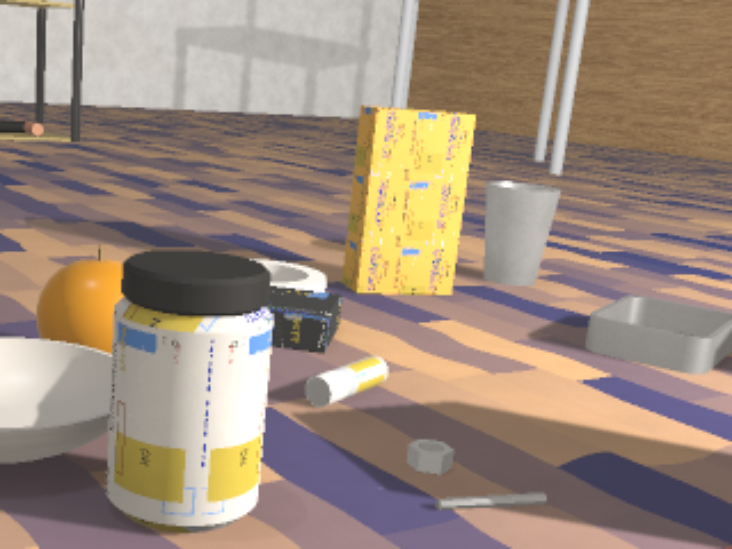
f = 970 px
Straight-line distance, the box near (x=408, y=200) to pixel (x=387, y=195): 20 mm.
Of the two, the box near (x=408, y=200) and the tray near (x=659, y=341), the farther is the box.
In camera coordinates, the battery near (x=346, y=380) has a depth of 563 mm.
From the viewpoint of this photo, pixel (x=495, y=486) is 473 mm away.
